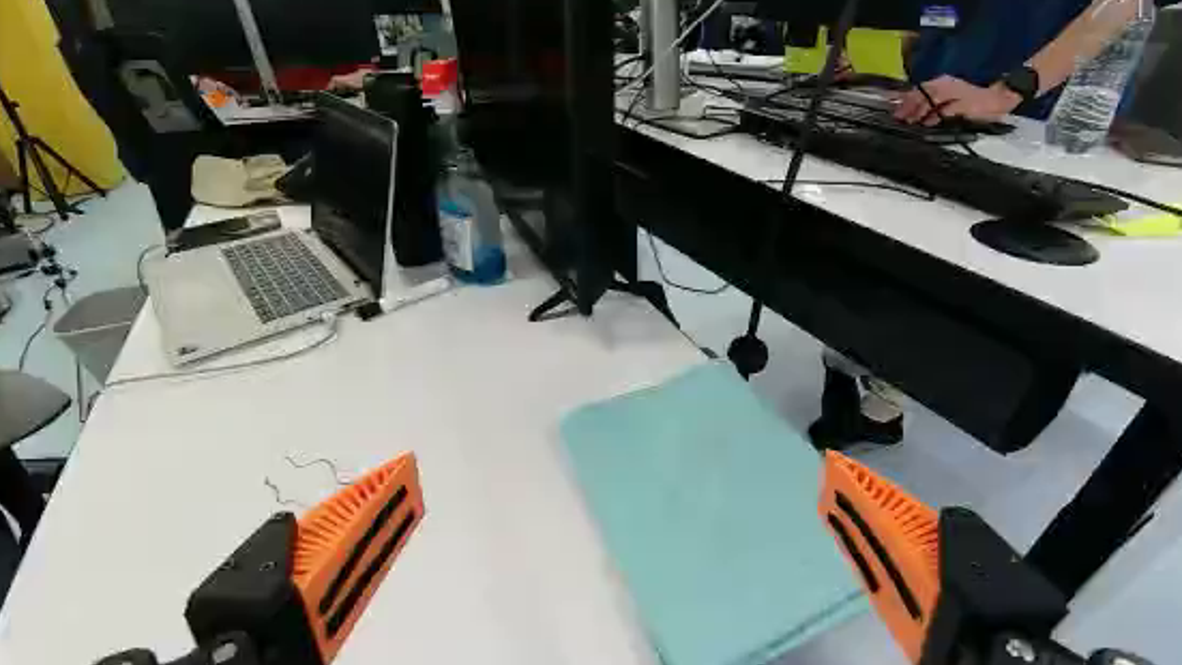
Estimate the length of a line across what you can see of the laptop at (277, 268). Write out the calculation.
Actual span ~ 32.5 cm
Edges: (184, 364), (395, 150)
Span in pixels = sqrt((395 - 184)**2 + (364 - 150)**2) = 301 px
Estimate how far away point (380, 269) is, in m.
0.636
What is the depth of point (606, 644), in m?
0.307
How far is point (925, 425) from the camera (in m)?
1.565
